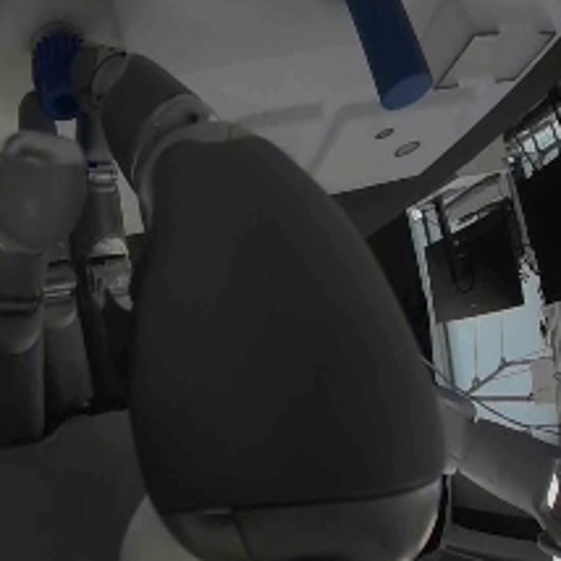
### Need depth of point (418, 93) from the camera.
A) 0.098 m B) 0.053 m
A

### Along the viewing direction, how far away is the small blue peg near (58, 61)?
A) 0.093 m B) 0.047 m
A

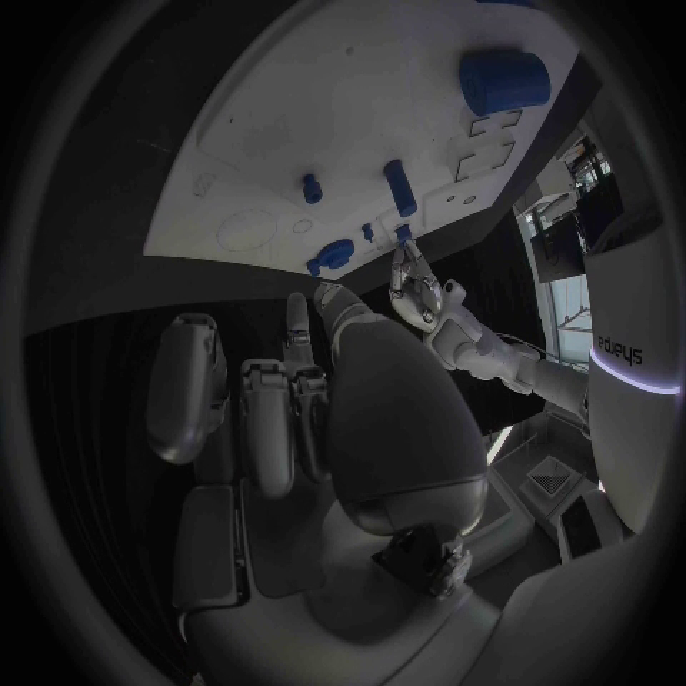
### Need depth of point (210, 183) from the camera.
A) 0.017 m B) 0.055 m C) 0.100 m D) 0.031 m
C

### Along the viewing direction, how far away is point (393, 149)?
A) 0.115 m B) 0.059 m
A

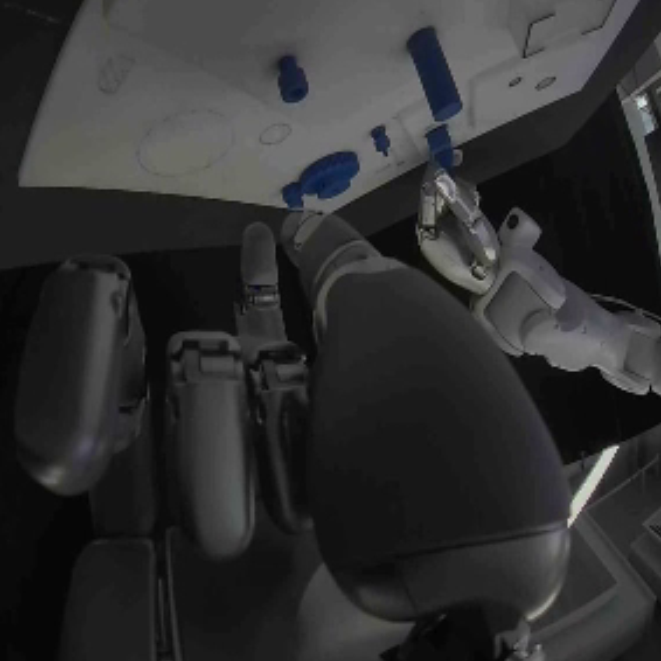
### Need depth of point (400, 31) from the camera.
A) 0.322 m B) 0.198 m C) 0.122 m
C

### Along the viewing direction, how far away is point (211, 92)?
A) 0.091 m B) 0.308 m C) 0.136 m D) 0.205 m
C

